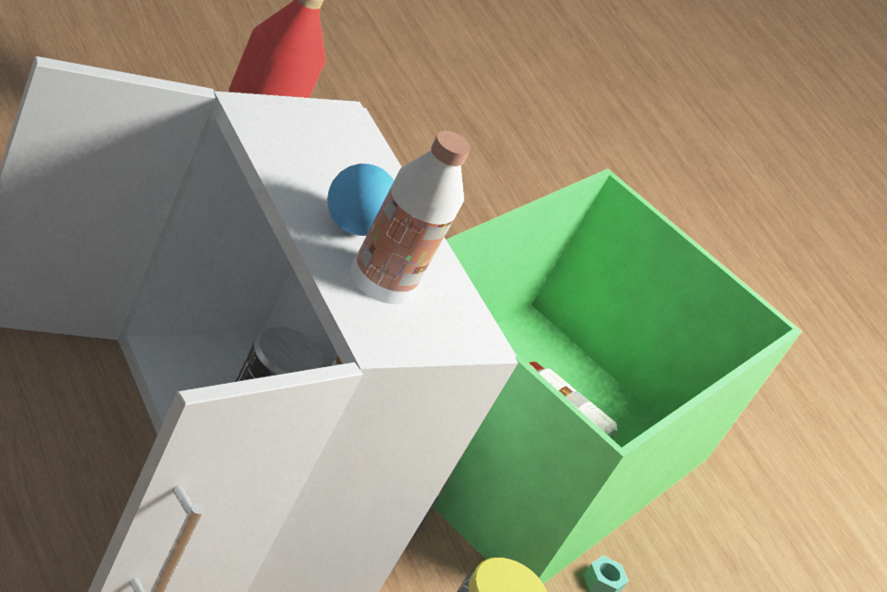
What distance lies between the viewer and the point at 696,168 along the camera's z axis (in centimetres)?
254.7

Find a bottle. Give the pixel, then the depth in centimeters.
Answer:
(412, 222), 137.3 centimeters

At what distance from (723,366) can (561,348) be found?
21.1cm

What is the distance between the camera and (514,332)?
6.678 feet

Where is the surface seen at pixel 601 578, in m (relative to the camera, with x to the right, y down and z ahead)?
(0.167, 0.297, 1.746)

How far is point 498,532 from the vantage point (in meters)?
1.71

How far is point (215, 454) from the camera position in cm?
131.0

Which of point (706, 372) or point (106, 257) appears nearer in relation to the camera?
point (106, 257)

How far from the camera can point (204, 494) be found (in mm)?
1345

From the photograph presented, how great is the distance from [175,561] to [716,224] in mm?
1318

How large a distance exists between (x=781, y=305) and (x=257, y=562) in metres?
1.10

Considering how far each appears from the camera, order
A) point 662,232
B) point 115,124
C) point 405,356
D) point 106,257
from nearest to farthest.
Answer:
point 405,356 < point 115,124 < point 106,257 < point 662,232

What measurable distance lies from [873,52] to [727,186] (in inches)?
31.88

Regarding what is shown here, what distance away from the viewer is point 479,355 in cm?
142.5

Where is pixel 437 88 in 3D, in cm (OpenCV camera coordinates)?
(-0.9, -30.1, 240.5)

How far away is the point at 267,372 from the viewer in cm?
161.9

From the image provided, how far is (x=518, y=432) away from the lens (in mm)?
1651

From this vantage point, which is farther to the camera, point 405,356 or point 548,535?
point 548,535
